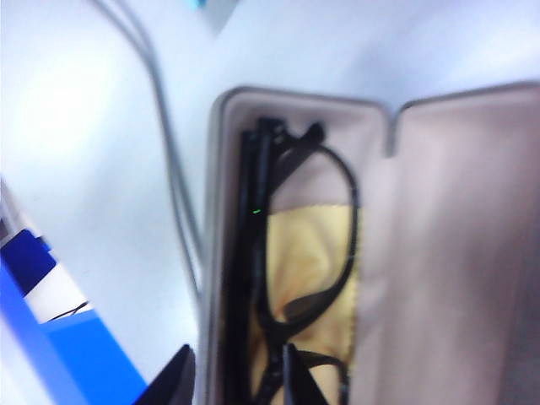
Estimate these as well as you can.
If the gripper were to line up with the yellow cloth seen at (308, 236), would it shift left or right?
From the hand's current position, the yellow cloth is to the right.
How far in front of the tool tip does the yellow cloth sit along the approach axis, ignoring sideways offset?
The forward offset of the yellow cloth from the gripper's fingertips along the approach axis is 5.9 centimeters.
